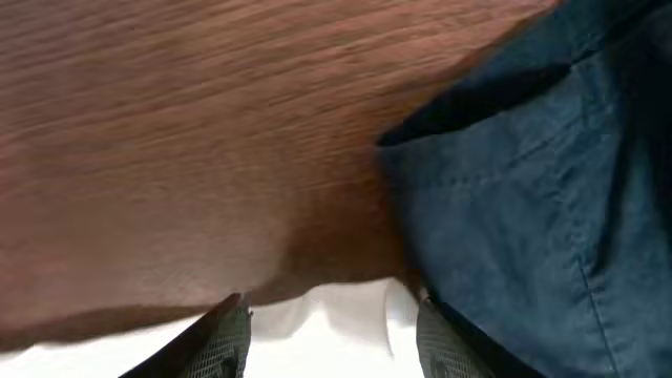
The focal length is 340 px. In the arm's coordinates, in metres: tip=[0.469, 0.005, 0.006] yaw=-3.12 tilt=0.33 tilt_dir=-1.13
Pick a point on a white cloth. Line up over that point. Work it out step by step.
White cloth: at (337, 332)
Spot straight below the gripper: (338, 292)
Error right in the image ~ 0.000 m
Error up in the image ~ -0.013 m
Image right, in the arm's axes = (cos(yaw), sin(yaw)) = (cos(-3.12), sin(-3.12)) = (-1.000, -0.022)
Image up, in the arm's axes = (-sin(yaw), cos(yaw)) = (0.022, -1.000)
Move = error right * image right + error up * image up = 0.000 * (-1.000, -0.022) + (-0.013) * (0.022, -1.000) = (0.000, 0.013) m
New position = tip + move = (0.469, 0.005) + (0.000, 0.013) = (0.469, 0.018) m
Length of the move = sqrt(0.000**2 + 0.013**2) = 0.013 m
Already lined up (within 0.02 m)? 0.013 < 0.02, so yes
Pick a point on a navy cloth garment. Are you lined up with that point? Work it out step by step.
Navy cloth garment: at (528, 161)
Spot straight below the gripper: (338, 292)
Error right in the image ~ 0.052 m
Error up in the image ~ 0.043 m
Image right, in the arm's axes = (cos(yaw), sin(yaw)) = (cos(-3.12), sin(-3.12)) = (-1.000, -0.022)
Image up, in the arm's axes = (-sin(yaw), cos(yaw)) = (0.022, -1.000)
Move = error right * image right + error up * image up = 0.052 * (-1.000, -0.022) + 0.043 * (0.022, -1.000) = (-0.051, -0.044) m
New position = tip + move = (0.469, 0.005) + (-0.051, -0.044) = (0.418, -0.039) m
Length of the move = sqrt((-0.051)**2 + (-0.044)**2) = 0.067 m
Lined up (within 0.02 m)? 0.067 >= 0.02, so no
